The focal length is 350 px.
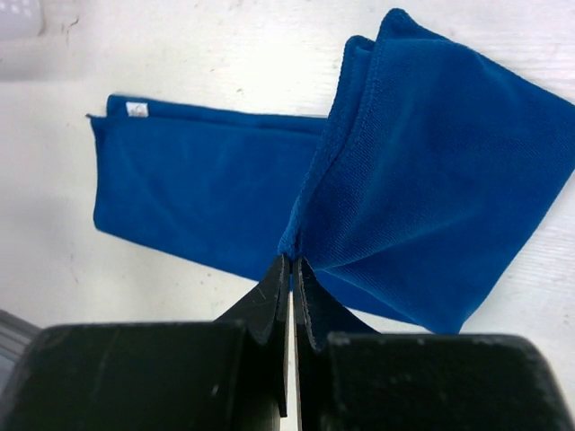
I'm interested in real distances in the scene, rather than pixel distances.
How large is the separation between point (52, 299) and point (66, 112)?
284mm

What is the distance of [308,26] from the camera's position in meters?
0.266

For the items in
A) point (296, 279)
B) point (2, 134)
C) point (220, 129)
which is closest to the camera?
point (296, 279)

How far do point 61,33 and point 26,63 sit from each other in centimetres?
7.3

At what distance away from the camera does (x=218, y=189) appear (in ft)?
1.086

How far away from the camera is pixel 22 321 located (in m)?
0.572

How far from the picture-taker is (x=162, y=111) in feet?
1.113

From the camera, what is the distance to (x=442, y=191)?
22.9 cm

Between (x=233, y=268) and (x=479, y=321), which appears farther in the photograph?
(x=233, y=268)

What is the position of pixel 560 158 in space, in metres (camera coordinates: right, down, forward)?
(0.167, -0.039, 0.219)

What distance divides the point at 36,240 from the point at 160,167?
0.277m

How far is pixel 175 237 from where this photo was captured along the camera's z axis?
369mm

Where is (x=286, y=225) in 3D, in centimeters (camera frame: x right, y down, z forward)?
(-0.7, 0.4, 30.7)

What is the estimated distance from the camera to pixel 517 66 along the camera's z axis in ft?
0.727

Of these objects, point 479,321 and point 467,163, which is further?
point 479,321

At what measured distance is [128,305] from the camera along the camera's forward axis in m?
0.446

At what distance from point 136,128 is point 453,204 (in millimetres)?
303
